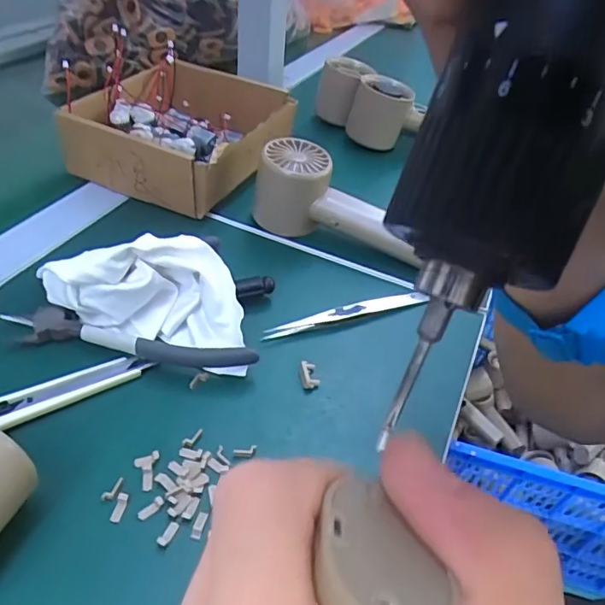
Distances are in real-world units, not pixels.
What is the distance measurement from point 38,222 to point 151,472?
0.24 metres

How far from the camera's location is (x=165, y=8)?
23.27 inches

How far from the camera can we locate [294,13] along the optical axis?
2.488ft

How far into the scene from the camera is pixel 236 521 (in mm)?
88

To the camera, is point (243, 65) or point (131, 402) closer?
point (131, 402)

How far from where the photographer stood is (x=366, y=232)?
1.280 feet

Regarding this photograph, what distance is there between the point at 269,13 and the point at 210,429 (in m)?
0.49

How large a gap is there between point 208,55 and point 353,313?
47.4 centimetres

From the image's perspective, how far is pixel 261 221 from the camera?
41.0cm

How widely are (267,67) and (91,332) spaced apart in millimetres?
452

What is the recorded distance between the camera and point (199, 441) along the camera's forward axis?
0.27 metres

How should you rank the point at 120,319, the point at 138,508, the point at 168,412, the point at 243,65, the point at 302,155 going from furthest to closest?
the point at 243,65 > the point at 302,155 > the point at 120,319 > the point at 168,412 > the point at 138,508

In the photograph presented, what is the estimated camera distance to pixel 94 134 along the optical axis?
0.40m

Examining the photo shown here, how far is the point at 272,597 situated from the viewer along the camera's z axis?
80 mm

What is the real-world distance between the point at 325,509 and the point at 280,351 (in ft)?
0.75

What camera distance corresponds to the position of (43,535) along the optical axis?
23.0 centimetres

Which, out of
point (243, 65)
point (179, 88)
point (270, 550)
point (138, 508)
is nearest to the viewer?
point (270, 550)

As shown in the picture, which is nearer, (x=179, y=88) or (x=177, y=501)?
(x=177, y=501)

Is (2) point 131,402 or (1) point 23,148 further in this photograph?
(1) point 23,148

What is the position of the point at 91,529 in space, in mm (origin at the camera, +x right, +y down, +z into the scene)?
(-96, 104, 235)

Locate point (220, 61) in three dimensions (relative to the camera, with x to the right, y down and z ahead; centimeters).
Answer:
(-10.6, -31.1, 66.1)

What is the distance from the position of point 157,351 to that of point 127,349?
0.02 meters

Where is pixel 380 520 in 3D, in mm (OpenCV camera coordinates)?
(15, 42, 98)
